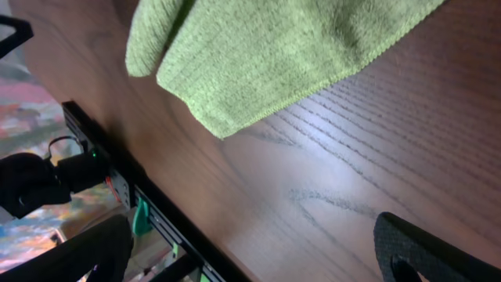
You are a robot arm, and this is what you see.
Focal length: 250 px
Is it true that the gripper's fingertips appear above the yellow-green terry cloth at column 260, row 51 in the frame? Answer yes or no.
No

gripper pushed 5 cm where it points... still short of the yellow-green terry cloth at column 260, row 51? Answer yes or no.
Yes

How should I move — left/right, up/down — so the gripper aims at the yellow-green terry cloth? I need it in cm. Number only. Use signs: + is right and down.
(+0.8, -5.4)

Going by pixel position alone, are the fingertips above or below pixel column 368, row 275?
Above

